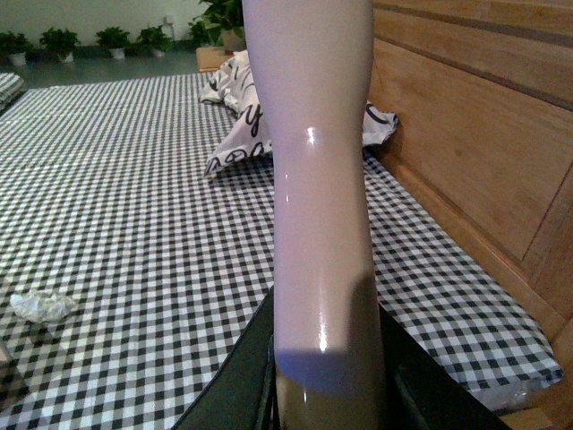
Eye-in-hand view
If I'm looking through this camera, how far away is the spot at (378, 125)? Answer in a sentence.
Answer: The distance from the camera to the spot at (378, 125) is 75.5 cm.
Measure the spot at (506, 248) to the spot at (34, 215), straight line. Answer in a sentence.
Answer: As the crow flies, the spot at (506, 248) to the spot at (34, 215) is 80.3 cm.
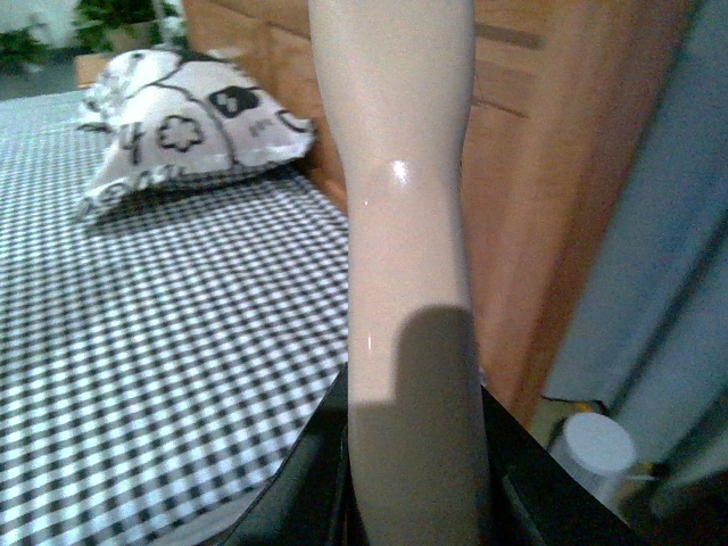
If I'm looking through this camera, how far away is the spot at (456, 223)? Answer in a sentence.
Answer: The distance from the camera to the spot at (456, 223) is 8.8 cm.
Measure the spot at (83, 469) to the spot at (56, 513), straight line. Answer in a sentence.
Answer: As the crow flies, the spot at (83, 469) to the spot at (56, 513) is 3.9 cm.
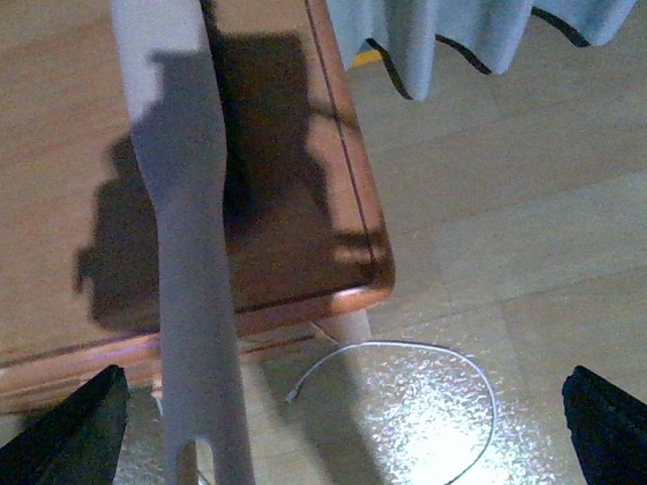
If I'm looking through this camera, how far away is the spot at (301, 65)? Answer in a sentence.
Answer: The distance from the camera to the spot at (301, 65) is 26.6 cm.
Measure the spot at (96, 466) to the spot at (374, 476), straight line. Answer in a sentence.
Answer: As the crow flies, the spot at (96, 466) to the spot at (374, 476) is 65.1 cm.
